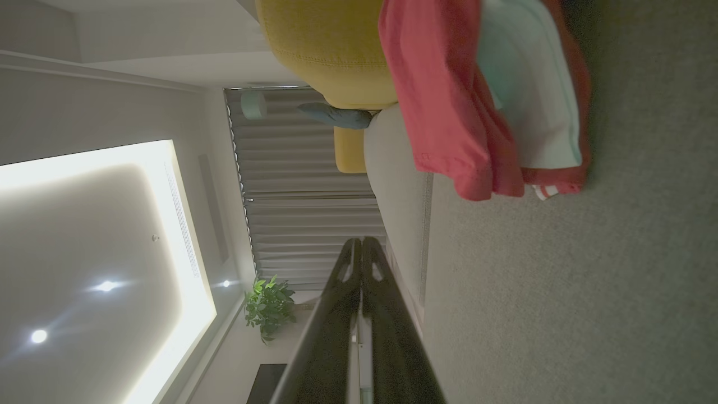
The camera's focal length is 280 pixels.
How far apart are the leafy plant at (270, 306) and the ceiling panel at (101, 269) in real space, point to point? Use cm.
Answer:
Straight line: 184.0 cm.
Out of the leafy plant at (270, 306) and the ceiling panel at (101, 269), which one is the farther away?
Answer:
The leafy plant is the more distant one.
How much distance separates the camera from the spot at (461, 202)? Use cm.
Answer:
It's 28.8 cm away.
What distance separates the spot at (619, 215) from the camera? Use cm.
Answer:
Somewhere near 12.4 cm.
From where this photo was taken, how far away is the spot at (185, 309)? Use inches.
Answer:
Maybe 124.0 in.
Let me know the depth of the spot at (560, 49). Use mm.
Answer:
Maybe 119 mm.
